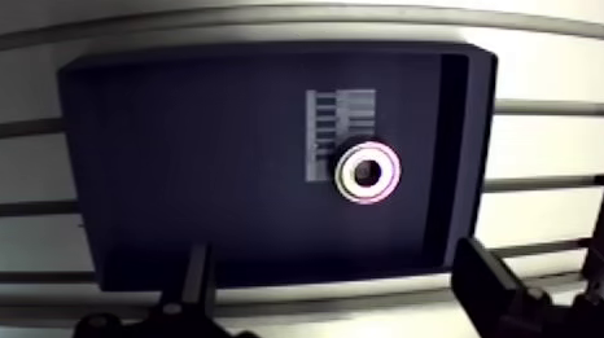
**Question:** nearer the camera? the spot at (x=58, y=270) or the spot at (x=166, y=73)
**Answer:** spot at (x=166, y=73)

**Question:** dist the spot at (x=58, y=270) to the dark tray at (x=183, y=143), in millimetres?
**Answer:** 120

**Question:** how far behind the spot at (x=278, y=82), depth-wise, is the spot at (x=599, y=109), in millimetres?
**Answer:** 40

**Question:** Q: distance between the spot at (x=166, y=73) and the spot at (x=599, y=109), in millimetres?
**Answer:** 267

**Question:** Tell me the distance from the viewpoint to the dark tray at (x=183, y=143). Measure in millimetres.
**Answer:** 251

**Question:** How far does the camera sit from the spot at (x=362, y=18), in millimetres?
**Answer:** 247

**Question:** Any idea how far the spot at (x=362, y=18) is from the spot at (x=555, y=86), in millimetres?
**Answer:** 126

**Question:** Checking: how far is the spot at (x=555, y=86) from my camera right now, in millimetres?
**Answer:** 269

